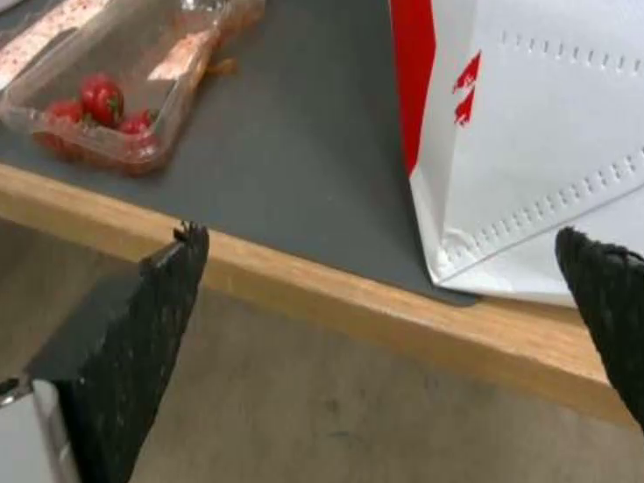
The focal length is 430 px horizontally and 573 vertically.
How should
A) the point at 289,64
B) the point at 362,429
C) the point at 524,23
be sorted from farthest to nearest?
the point at 362,429, the point at 289,64, the point at 524,23

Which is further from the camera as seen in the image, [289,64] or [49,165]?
[289,64]

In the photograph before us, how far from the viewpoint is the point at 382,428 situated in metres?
0.95

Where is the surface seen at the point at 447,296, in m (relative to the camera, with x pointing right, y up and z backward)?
(0.066, -0.022, -0.218)

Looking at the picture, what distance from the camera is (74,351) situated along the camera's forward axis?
0.08m

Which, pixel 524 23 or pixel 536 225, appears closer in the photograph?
pixel 524 23

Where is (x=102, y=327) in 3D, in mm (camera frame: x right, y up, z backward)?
(-42, -12, -83)

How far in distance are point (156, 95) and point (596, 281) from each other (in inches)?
10.88

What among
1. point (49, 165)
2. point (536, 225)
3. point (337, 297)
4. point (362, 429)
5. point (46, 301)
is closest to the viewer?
point (536, 225)

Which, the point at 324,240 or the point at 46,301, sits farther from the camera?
the point at 46,301

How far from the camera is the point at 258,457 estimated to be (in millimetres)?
919

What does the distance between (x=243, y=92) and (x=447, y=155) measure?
0.604 ft

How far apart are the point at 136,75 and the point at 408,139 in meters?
0.21

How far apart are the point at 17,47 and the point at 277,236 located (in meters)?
0.24

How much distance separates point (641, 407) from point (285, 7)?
15.00 inches

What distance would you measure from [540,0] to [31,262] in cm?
145.0

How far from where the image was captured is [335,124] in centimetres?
29.9

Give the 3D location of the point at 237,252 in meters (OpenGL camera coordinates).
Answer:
(-0.047, -0.005, -0.242)

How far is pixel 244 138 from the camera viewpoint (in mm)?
292

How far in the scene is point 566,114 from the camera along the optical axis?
0.515 ft

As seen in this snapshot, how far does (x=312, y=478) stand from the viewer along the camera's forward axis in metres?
0.89

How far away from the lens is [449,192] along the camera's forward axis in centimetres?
19.5

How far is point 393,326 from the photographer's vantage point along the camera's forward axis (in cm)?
21.9
